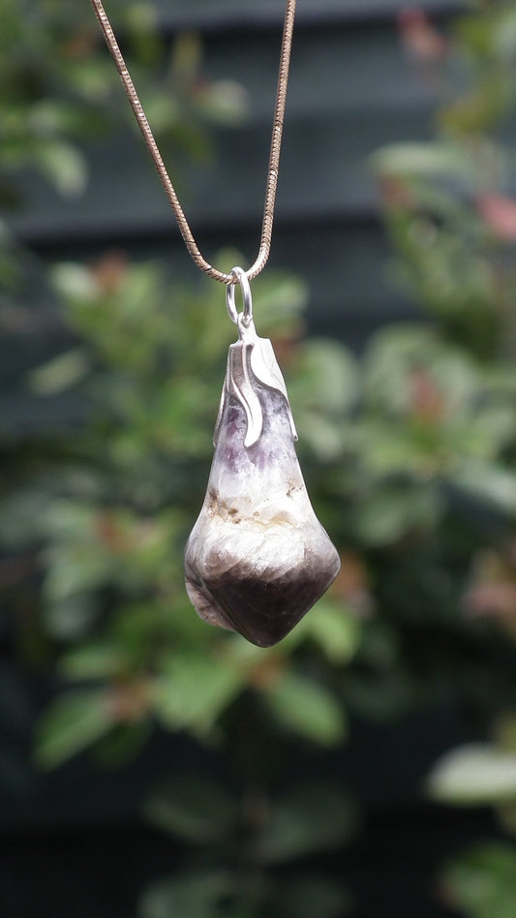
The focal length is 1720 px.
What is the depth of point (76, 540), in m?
0.326
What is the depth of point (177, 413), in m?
0.319
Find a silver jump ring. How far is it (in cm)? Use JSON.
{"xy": [245, 297], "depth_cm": 22.5}
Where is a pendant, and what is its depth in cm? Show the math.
Position in the image: (255, 503)
Endpoints: (237, 267), (260, 645)
Apparent span = sqrt((260 - 237)**2 + (645 - 267)**2) = 379 px
Actual span ~ 4.9 cm
Distance = focal length * actual span / apparent span = 1720 * 4.9 / 379 = 22.2 cm
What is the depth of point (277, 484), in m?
0.222
